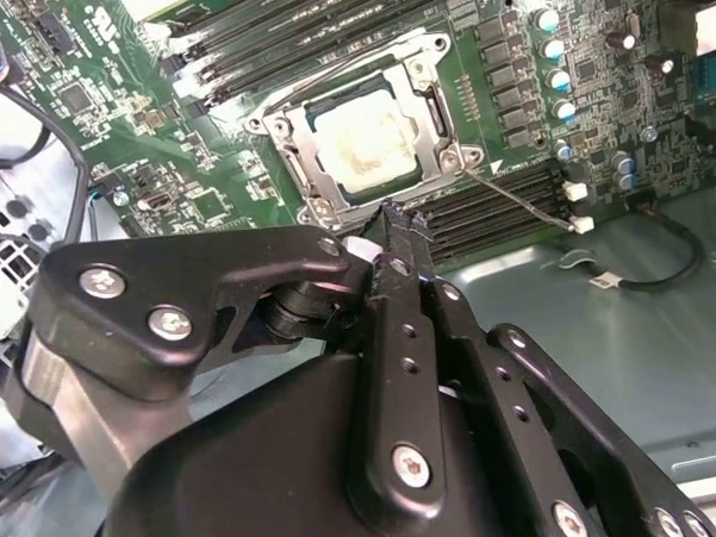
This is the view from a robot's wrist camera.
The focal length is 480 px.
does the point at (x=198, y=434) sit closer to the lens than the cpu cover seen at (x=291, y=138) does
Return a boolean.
True
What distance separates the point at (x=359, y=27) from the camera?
Around 8.0in.
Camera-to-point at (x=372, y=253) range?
It's 5.1in away.
